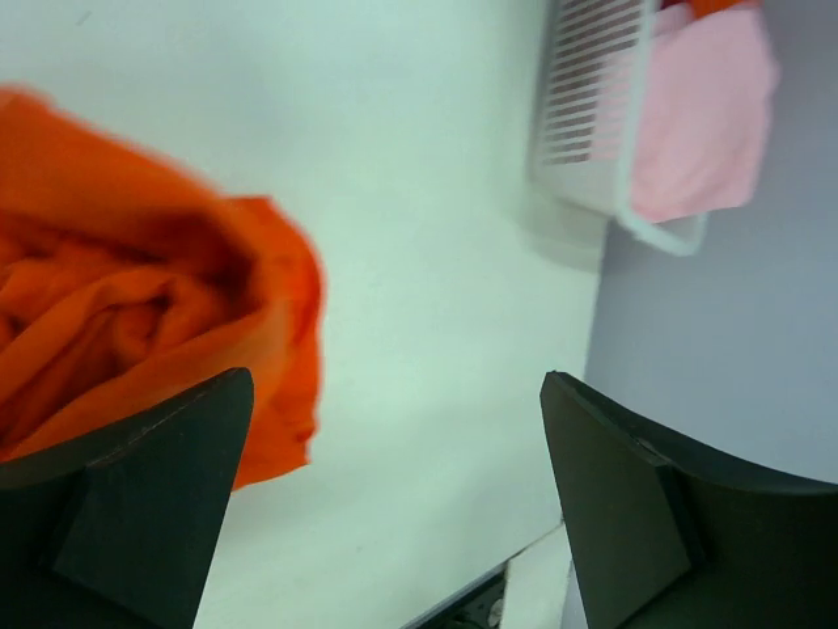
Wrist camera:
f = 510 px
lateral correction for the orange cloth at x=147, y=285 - Left
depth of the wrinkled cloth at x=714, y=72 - 425 millimetres
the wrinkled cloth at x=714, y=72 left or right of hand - Right
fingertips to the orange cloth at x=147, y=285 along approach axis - 58 millimetres
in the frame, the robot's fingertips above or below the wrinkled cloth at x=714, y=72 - Below
